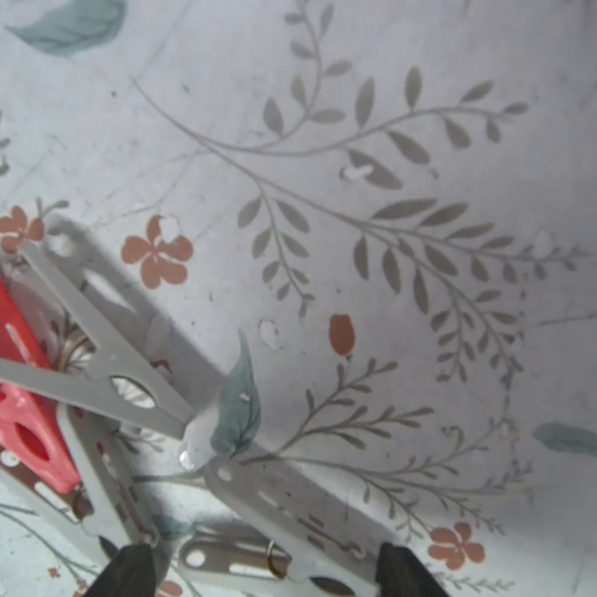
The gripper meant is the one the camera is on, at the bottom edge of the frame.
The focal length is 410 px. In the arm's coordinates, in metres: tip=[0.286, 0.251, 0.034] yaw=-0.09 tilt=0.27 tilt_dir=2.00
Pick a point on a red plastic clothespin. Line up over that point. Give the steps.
Red plastic clothespin: at (16, 415)
Spot straight below the gripper: (273, 525)
Offset right in the picture ≈ -0.065 m
Offset up in the picture ≈ 0.029 m
Picture right, in the arm's axes = (cos(yaw), sin(yaw)) = (cos(-0.09), sin(-0.09)) = (0.996, -0.090)
Picture up, in the arm's axes = (-sin(yaw), cos(yaw)) = (0.090, 0.996)
Move = offset right × picture right + offset up × picture up = -0.065 × (0.996, -0.090) + 0.029 × (0.090, 0.996) = (-0.062, 0.035) m
Goal = tip + move = (0.286, 0.251) + (-0.062, 0.035) = (0.224, 0.286) m
Length of the move = √((-0.062)² + 0.035²) = 0.071 m
Already lined up (within 0.02 m)? 0.071 ≥ 0.02, so no
